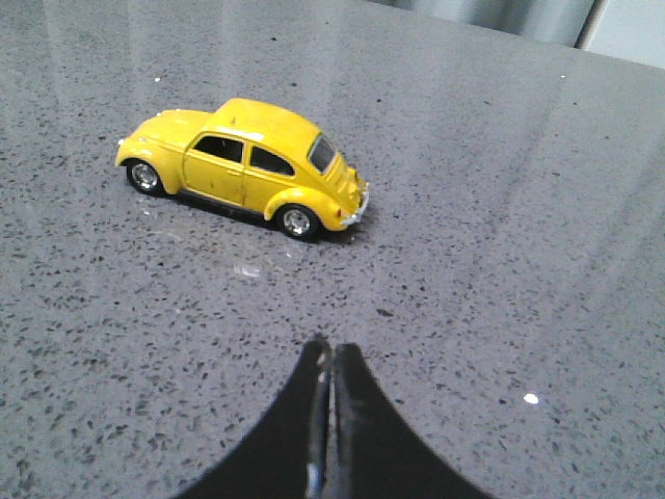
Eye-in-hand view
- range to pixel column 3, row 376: 14.3 centimeters
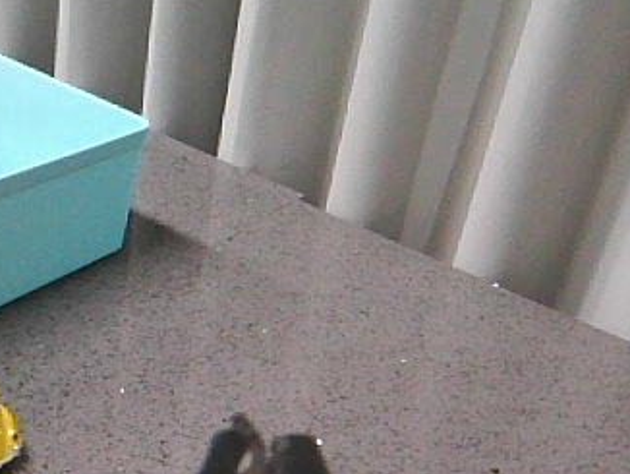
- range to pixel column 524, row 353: 66.1 centimeters
